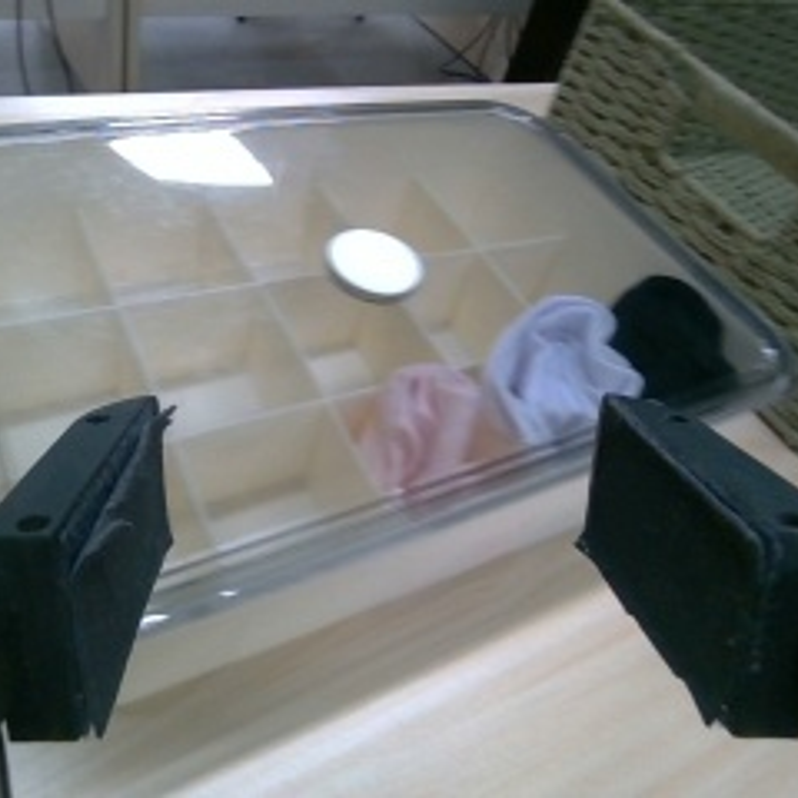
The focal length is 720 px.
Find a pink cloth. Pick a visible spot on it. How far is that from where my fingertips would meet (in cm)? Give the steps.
Where the fingertips would meet: at (372, 447), depth ~ 11.4 cm
Pink cloth: at (420, 427), depth ~ 24.6 cm
Forward = object depth - fingertip depth = 24.6 - 11.4 = 13.2 cm
Right of the fingertips ~ 2.8 cm
Down from the fingertips ~ 0.2 cm
Total distance = sqrt(forward**2 + right**2 + down**2) = sqrt(13.2**2 + 2.8**2 + 0.2**2) = 13.5 cm
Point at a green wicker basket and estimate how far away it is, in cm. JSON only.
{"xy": [756, 108], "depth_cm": 35.3}
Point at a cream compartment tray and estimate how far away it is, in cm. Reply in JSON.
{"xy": [154, 251], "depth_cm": 33.4}
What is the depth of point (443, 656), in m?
0.26
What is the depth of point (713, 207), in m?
0.38
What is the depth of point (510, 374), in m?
0.27
